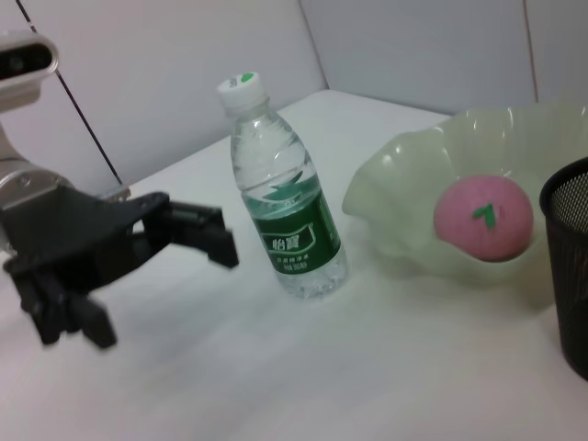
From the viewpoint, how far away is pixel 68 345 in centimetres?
50.8

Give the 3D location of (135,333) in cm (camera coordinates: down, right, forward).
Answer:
(9.7, -14.4, 49.0)

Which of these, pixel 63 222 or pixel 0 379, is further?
pixel 0 379

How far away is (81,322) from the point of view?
10.81 inches

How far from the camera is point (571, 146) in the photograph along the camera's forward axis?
44.8 cm

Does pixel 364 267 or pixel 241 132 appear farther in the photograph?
pixel 364 267

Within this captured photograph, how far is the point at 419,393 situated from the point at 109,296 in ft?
1.132

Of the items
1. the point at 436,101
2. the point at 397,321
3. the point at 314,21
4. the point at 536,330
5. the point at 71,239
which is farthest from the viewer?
the point at 314,21

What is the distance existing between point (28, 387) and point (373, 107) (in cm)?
52.6

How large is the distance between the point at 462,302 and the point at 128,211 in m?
0.231

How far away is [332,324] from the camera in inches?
16.28

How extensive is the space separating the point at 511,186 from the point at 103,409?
339 millimetres

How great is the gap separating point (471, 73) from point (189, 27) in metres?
0.409

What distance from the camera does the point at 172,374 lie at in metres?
0.427

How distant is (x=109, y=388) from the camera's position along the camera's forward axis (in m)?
0.438

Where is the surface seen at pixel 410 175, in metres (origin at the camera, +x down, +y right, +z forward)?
(-0.041, 0.099, 0.499)

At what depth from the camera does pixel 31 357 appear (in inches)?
20.11

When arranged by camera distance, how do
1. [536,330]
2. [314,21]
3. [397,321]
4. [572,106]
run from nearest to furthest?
[536,330], [397,321], [572,106], [314,21]

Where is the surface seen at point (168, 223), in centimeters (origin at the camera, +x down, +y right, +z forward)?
(0.1, -7.7, 32.8)

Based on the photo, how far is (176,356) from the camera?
443 mm

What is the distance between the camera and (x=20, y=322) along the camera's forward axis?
574 mm

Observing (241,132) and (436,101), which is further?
(436,101)

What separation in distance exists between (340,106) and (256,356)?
488 millimetres
